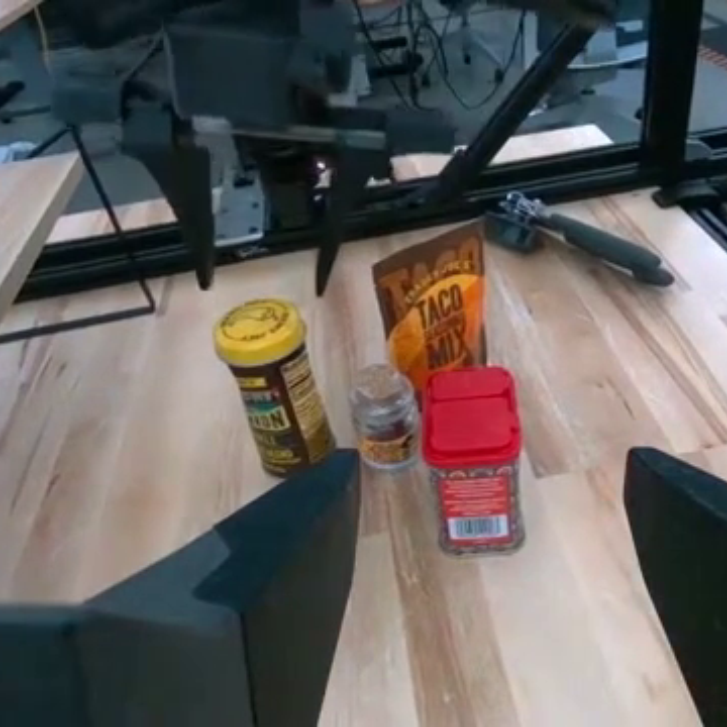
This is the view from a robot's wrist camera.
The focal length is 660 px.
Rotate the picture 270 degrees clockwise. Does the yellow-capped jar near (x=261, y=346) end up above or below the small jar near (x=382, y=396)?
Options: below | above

below

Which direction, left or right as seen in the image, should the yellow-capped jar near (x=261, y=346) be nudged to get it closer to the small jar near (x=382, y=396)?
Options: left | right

right

